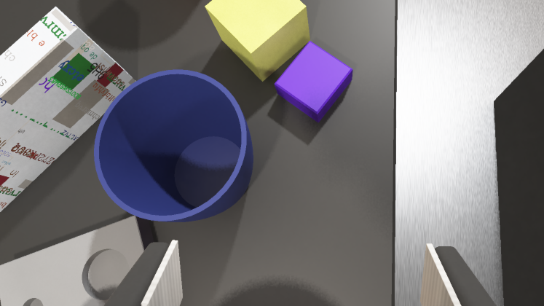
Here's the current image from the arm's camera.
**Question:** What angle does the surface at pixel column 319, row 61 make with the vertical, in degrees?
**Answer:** 90 deg.

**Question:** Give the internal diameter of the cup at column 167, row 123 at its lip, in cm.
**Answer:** 7.0 centimetres.

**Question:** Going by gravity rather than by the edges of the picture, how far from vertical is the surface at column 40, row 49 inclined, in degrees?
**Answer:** 90 deg.

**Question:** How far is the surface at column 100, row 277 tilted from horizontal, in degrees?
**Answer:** 0 deg.

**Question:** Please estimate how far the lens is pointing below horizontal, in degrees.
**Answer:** 75 deg.

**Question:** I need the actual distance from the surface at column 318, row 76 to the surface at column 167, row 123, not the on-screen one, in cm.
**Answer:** 9.6 centimetres.

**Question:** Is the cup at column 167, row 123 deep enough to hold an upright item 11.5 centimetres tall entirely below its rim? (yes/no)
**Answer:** No.

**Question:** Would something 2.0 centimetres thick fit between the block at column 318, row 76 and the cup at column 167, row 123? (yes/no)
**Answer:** Yes.

